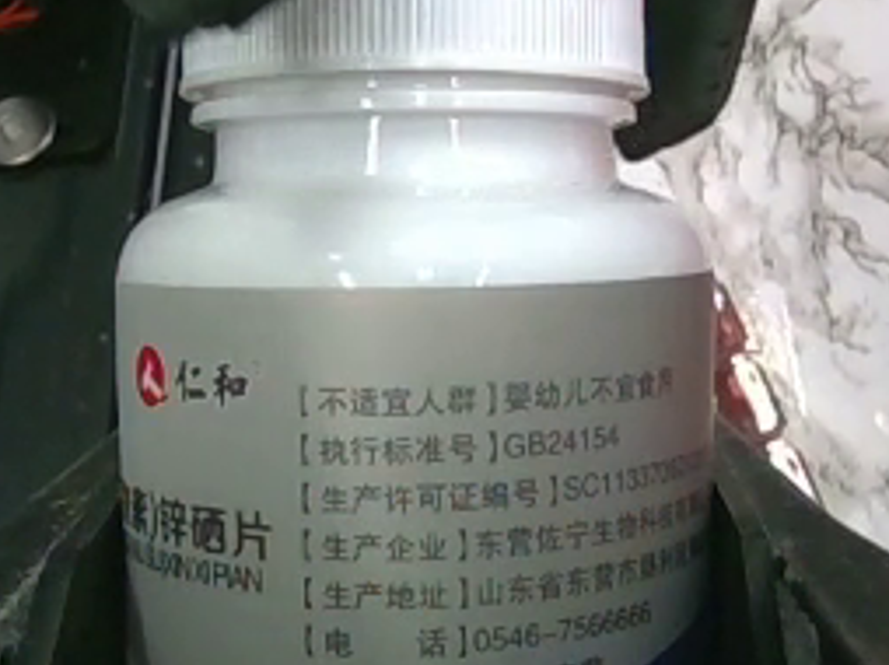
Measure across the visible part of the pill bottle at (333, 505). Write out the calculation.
Real size ≈ 4.6 cm
Edges: (124, 505), (705, 505)
Apparent size = 705 - 124 = 581 px
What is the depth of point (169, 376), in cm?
10.1
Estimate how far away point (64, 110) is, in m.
0.495
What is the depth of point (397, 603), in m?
0.095
